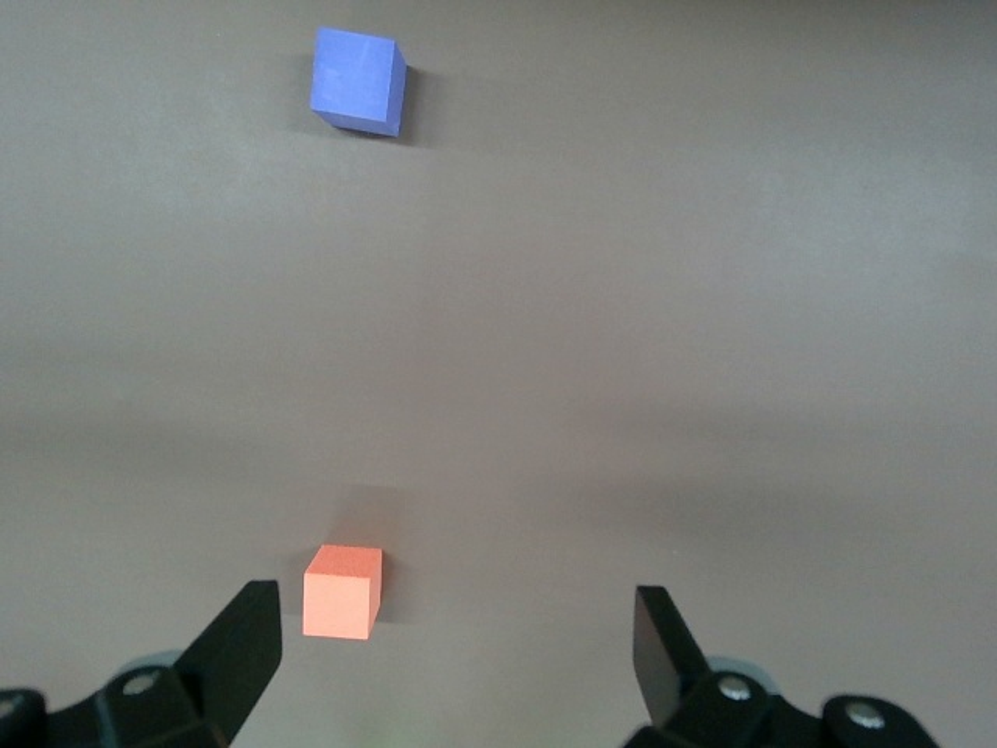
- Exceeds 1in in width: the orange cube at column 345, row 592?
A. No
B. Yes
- B
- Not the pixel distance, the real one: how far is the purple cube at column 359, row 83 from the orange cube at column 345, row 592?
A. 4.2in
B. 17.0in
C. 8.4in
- B
